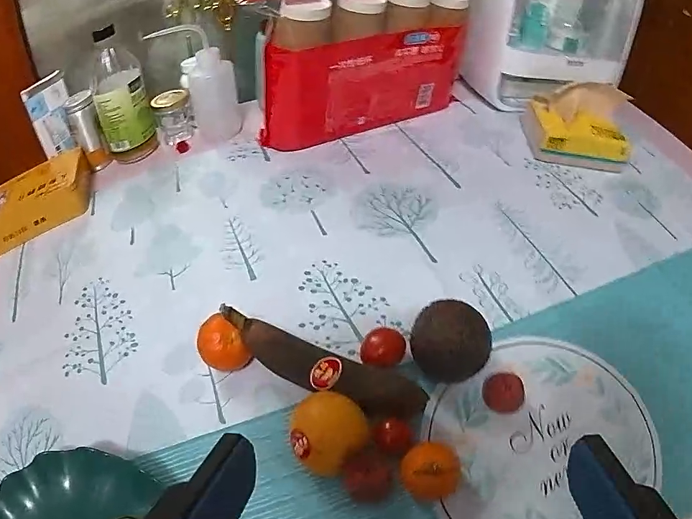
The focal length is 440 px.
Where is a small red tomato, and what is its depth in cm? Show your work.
Position in the image: (382, 348)
Edge pixels: (362, 343), (405, 350)
Apparent size = sqrt((405 - 362)**2 + (350 - 343)**2) = 44 px
True size ~ 3.3 cm
Distance = focal length * true size / apparent size = 440 * 3.3 / 44 = 33.0 cm
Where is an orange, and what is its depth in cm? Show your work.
Position in the image: (430, 465)
Edge pixels: (399, 471), (460, 471)
Apparent size = 460 - 399 = 61 px
True size ~ 4.0 cm
Distance = focal length * true size / apparent size = 440 * 4.0 / 61 = 28.9 cm
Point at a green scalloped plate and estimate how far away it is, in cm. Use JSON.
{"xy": [63, 498], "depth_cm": 23.8}
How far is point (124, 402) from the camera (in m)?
0.304
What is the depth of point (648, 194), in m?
0.531
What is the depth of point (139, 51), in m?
0.447
